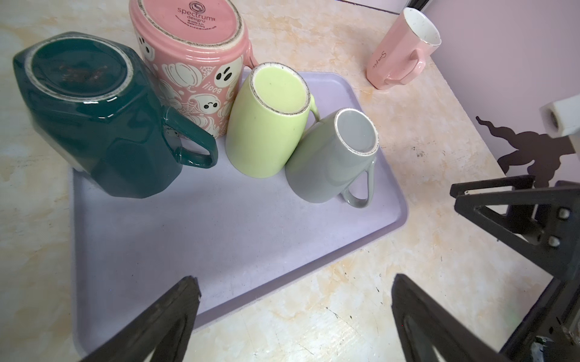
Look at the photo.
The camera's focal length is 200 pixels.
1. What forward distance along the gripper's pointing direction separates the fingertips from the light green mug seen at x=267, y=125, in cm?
Roughly 11.2 cm
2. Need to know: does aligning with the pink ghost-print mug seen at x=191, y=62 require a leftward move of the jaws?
Yes
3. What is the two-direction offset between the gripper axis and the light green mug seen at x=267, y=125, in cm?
Left: 2.2 cm and up: 4.4 cm
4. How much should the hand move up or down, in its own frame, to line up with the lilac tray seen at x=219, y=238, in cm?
Down: 6.4 cm
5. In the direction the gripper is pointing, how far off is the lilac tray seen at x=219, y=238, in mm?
Roughly 98 mm
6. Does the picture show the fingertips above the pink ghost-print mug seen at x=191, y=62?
No
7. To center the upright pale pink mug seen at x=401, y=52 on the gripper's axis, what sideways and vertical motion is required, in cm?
Right: 18.6 cm and up: 10.4 cm
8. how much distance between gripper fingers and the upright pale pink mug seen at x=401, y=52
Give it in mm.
Roughly 395 mm
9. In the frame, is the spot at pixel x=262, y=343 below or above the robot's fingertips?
Below
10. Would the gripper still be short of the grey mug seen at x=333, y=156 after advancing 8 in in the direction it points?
No
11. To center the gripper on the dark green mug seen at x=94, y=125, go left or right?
Left
